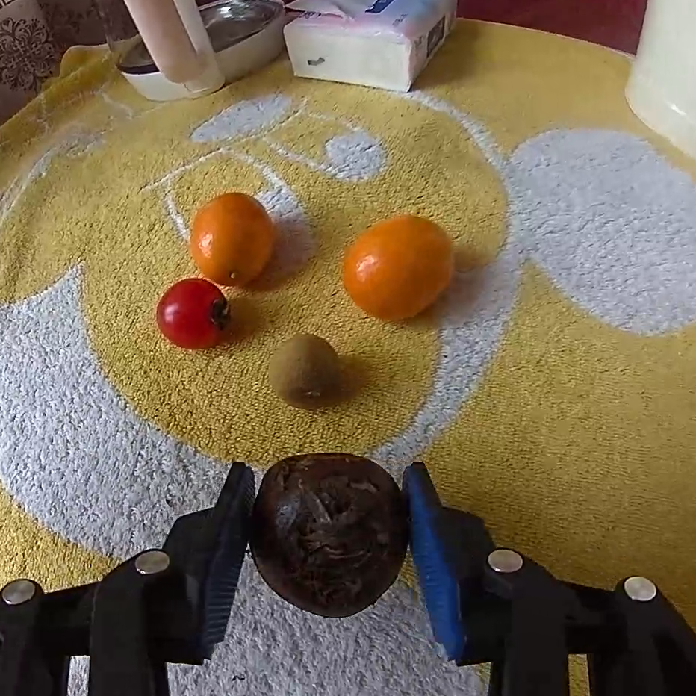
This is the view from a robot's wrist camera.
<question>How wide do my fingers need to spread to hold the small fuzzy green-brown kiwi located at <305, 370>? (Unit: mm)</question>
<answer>about 25mm</answer>
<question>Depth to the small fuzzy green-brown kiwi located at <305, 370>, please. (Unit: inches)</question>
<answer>about 6.0in</answer>
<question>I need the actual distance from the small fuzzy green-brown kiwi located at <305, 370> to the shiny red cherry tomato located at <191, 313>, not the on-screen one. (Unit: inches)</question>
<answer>about 2.1in</answer>
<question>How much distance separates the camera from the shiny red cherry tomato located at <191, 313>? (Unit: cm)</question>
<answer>about 17.2cm</answer>
